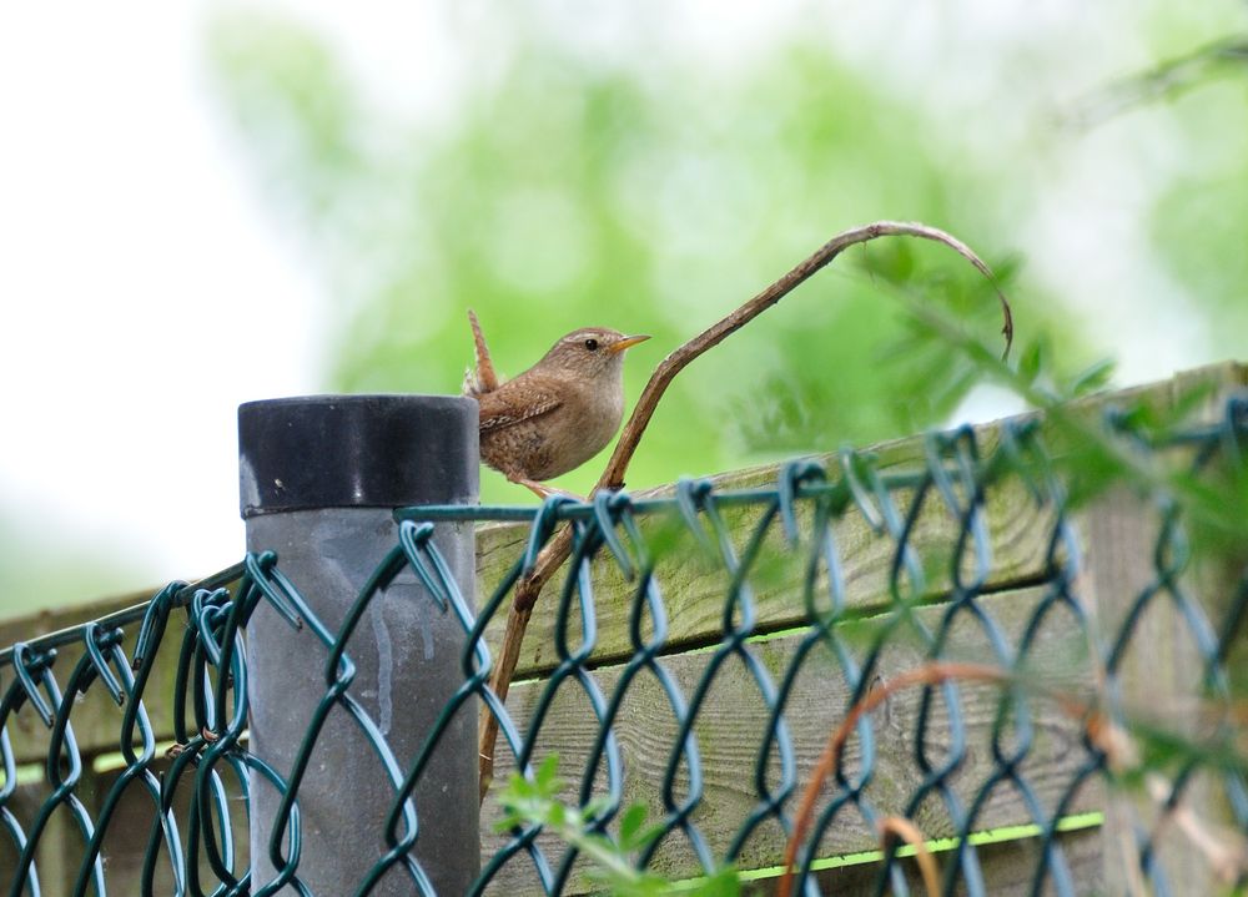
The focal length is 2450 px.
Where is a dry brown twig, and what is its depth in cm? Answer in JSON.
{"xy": [643, 421], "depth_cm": 86.4}
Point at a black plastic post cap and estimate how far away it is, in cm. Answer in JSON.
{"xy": [356, 450], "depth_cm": 80.0}
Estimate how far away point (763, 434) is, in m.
0.665
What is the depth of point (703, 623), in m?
0.841
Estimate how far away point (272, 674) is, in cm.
80.3
